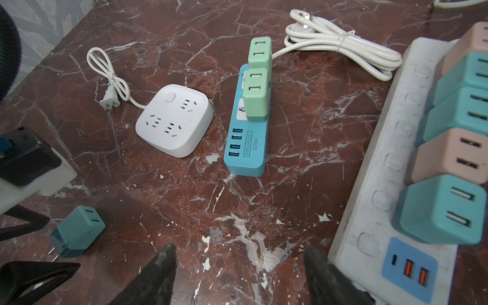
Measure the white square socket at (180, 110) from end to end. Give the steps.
True span ≈ 10.0 cm
Edges: (157, 148), (194, 89)
Span in the image = √((194 - 157)² + (148 - 89)²) = 70 px
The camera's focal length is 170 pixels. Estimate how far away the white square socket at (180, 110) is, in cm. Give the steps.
Distance = focal length × true span / span in the image = 170 × 10.0 / 70 = 24.3 cm
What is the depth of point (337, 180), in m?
0.209
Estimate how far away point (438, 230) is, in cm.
11.6
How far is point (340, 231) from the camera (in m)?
0.175
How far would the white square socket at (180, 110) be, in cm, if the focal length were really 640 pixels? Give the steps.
Distance = focal length × true span / span in the image = 640 × 10.0 / 70 = 91.4 cm
